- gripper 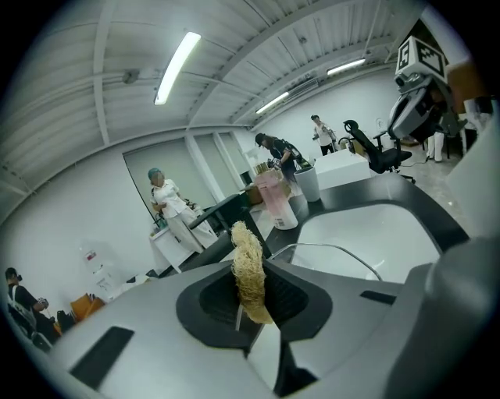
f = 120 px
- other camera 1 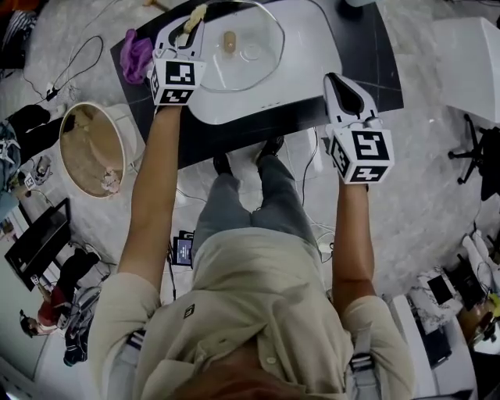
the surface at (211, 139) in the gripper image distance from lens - 3.4 m
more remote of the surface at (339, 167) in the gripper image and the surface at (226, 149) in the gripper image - the surface at (226, 149) in the gripper image
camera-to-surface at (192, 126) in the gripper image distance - 2.6 m
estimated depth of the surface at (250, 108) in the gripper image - 3.0 m
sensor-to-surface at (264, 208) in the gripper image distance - 2.8 m
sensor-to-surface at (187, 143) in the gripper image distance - 2.7 m
